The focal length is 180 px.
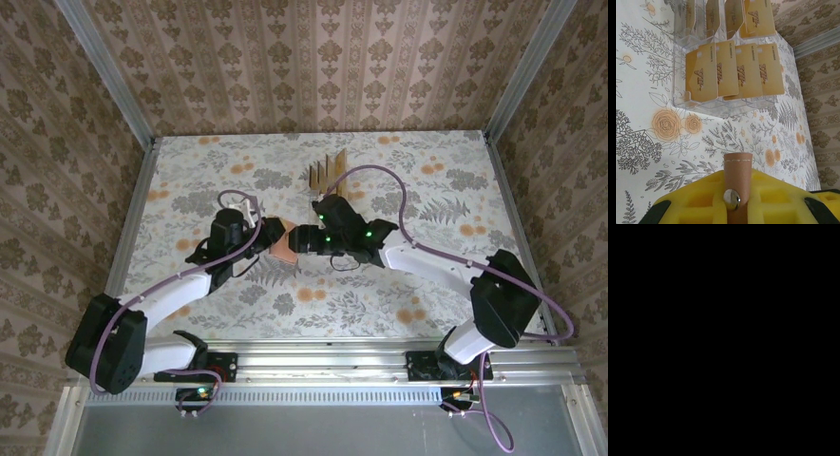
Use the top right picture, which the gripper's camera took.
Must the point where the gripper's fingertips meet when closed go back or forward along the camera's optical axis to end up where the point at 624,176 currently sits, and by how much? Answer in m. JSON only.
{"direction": "forward", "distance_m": 0.088}

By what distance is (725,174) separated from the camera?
2.60 inches

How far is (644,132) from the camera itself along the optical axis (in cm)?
20.7

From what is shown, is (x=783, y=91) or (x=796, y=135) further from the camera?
(x=796, y=135)

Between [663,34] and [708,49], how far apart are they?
2.65 inches

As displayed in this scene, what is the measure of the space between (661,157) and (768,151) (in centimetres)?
26.0

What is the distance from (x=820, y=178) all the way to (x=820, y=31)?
57.3 centimetres

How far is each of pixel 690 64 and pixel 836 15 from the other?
24.82 inches

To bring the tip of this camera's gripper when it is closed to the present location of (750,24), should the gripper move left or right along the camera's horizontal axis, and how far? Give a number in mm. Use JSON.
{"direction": "right", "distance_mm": 32}

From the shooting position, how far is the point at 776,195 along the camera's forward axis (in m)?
0.07

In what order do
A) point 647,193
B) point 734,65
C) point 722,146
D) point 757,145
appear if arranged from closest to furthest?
point 647,193 → point 734,65 → point 722,146 → point 757,145

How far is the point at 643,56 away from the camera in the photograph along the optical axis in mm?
228

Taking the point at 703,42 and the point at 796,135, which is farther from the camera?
the point at 796,135

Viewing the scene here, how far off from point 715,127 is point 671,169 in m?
0.10

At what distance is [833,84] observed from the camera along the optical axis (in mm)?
696

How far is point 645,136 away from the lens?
0.21 meters

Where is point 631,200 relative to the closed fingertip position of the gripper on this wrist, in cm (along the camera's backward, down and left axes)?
(-8.7, 5.3, 10.0)

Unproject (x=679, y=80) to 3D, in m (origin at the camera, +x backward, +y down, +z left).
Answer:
(-0.261, -0.045, 0.069)

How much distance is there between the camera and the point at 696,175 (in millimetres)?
246

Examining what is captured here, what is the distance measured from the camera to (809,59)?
0.78 meters

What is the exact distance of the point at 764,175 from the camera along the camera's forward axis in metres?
0.08

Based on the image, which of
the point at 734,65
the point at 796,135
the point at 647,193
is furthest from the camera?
the point at 796,135

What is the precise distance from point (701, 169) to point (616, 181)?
0.11 meters

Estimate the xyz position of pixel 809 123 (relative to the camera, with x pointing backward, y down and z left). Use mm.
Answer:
(-733, 49, -334)

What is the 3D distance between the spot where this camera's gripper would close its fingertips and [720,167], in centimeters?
19.8

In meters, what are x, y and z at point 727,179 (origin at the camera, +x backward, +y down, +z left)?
(-0.064, 0.024, 0.000)

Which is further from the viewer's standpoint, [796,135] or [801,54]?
[801,54]
